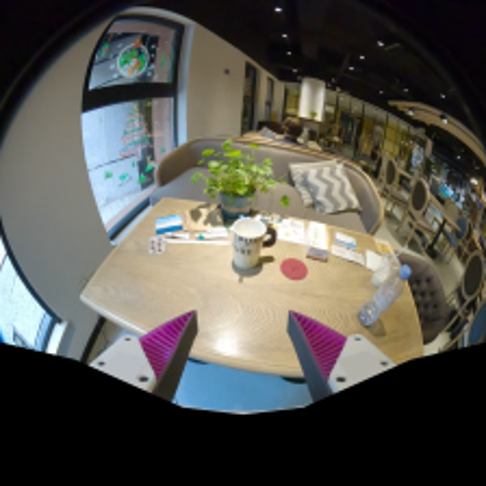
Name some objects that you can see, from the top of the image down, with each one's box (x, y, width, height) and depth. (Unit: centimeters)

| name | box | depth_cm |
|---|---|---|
| white cylindrical lamp | [299, 78, 26, 44] | 352.6 |
| grey sofa | [150, 137, 234, 97] | 147.1 |
| potted green plant | [191, 139, 93, 78] | 64.3 |
| zigzag patterned pillow | [289, 158, 47, 50] | 143.7 |
| zigzag patterned pillow | [304, 165, 56, 48] | 128.6 |
| blue and white box | [156, 215, 26, 19] | 66.8 |
| white mug | [232, 217, 46, 52] | 55.8 |
| white card | [278, 219, 28, 24] | 74.9 |
| white card | [308, 221, 20, 29] | 63.5 |
| white card | [334, 232, 22, 15] | 69.9 |
| white card | [148, 236, 17, 18] | 62.3 |
| white card | [332, 245, 32, 20] | 66.8 |
| white card | [367, 250, 15, 21] | 63.6 |
| red round coaster | [280, 258, 28, 22] | 58.8 |
| clear plastic bottle | [358, 265, 54, 63] | 34.6 |

